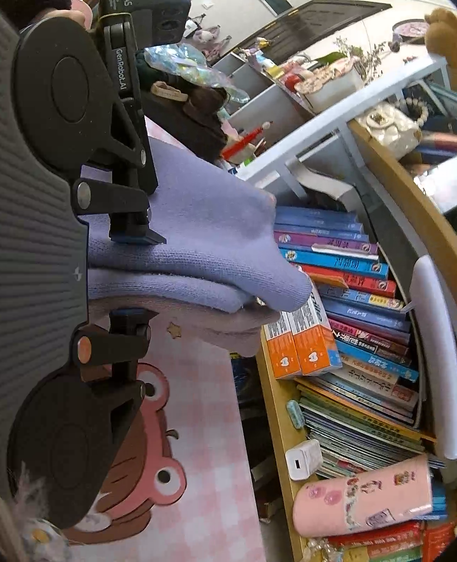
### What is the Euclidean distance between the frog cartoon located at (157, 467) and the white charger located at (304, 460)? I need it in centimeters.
Around 17.5 cm.

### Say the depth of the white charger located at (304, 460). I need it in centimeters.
Around 24.3 cm.

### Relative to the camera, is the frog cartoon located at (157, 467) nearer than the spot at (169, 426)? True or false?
True.

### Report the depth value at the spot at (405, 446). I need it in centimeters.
Around 21.5 cm.

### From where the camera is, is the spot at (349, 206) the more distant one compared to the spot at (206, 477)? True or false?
True.

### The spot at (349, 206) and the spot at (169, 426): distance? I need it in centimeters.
Around 41.9 cm.

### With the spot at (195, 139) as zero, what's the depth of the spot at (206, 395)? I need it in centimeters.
Around -33.6 cm.

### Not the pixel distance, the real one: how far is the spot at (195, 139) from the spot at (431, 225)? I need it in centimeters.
Around 56.8 cm.

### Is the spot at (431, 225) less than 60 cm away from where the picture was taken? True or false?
True.

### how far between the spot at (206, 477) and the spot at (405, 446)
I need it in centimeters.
Around 24.9 cm.

